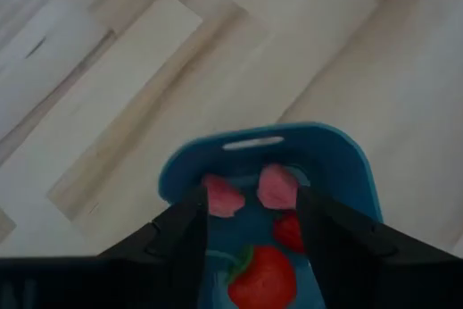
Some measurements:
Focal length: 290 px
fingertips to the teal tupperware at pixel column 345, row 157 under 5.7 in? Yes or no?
Yes
